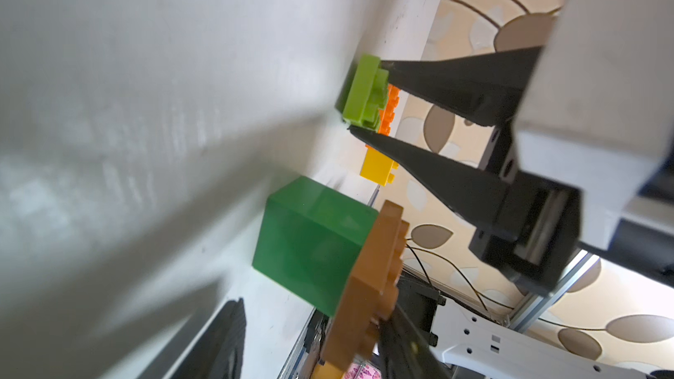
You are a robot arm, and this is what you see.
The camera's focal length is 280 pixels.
Input: Check whether the brown brick at (368, 288) lies right of the TCP.
Output: yes
Input: How far are you from the dark green brick at (312, 243)? Measure from the fingertips. Measure in centimetres.
Output: 2 centimetres
